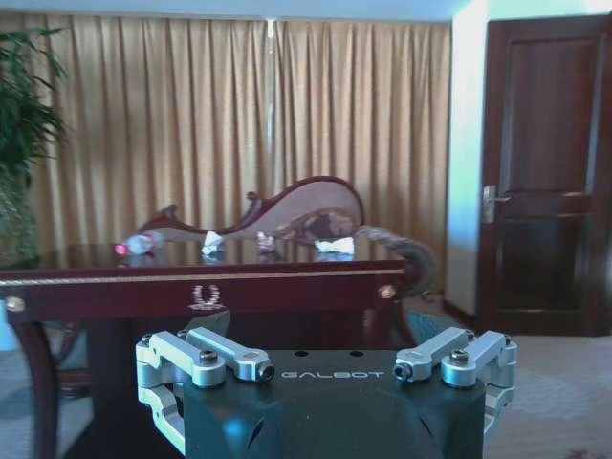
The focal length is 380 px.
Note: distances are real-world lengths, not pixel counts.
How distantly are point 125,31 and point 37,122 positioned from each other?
3.630ft

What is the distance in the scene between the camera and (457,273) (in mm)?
2817

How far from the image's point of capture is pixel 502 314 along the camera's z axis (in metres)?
2.495

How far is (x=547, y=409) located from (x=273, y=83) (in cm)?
282.2

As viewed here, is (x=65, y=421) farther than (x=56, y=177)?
No

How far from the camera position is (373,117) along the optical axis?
10.631 feet

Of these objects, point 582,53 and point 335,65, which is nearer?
point 582,53

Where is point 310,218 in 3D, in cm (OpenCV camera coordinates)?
(5.5, -8.8, 245.2)

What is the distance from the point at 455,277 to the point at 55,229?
323.1cm

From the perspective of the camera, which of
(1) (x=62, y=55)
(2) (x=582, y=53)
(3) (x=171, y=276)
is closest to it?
(3) (x=171, y=276)

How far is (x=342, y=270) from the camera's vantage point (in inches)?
43.71

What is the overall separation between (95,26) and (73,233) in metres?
1.661

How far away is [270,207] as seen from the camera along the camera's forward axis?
2.693 meters

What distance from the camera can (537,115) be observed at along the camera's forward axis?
2.320 metres

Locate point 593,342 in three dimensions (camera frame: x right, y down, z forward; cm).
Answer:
(184.7, 70.4, 235.2)

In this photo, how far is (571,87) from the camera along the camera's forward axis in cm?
227.3

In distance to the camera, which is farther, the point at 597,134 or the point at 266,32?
the point at 266,32

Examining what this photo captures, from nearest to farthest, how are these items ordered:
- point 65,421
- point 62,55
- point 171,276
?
point 171,276 < point 65,421 < point 62,55

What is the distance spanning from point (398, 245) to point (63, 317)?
1.440 meters

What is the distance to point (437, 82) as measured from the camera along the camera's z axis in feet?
10.674

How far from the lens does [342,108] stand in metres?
3.204

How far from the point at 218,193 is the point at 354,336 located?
1.977 metres

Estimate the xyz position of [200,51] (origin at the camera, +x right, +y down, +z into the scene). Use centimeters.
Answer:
(-82.1, -146.4, 300.8)
